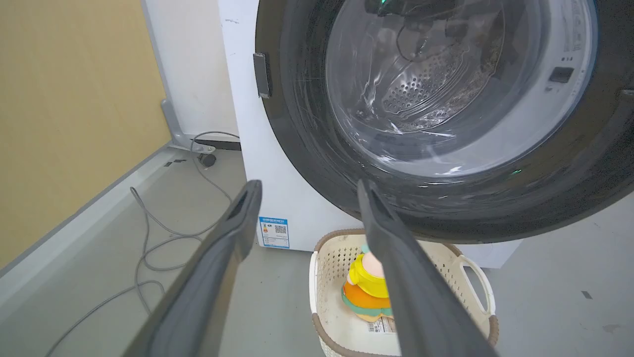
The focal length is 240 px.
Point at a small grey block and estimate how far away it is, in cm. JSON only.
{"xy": [261, 75], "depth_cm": 35.2}
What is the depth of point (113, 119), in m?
0.772
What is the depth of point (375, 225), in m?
0.077
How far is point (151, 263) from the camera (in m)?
0.643
